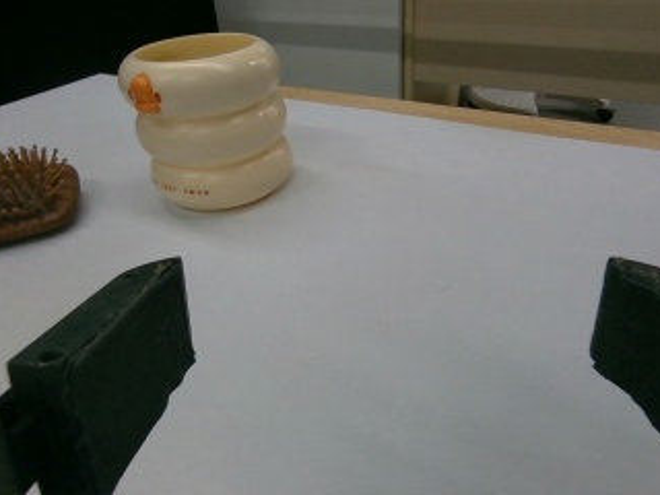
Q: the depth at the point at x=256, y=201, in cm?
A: 32.3 cm
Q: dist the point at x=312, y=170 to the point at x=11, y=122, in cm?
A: 37.7 cm
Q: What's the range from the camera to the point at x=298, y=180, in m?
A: 0.344 m
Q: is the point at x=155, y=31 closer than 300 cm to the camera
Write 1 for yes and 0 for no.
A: 1
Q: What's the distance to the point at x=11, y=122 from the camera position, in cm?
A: 50.6 cm
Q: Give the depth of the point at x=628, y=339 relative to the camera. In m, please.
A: 0.082 m
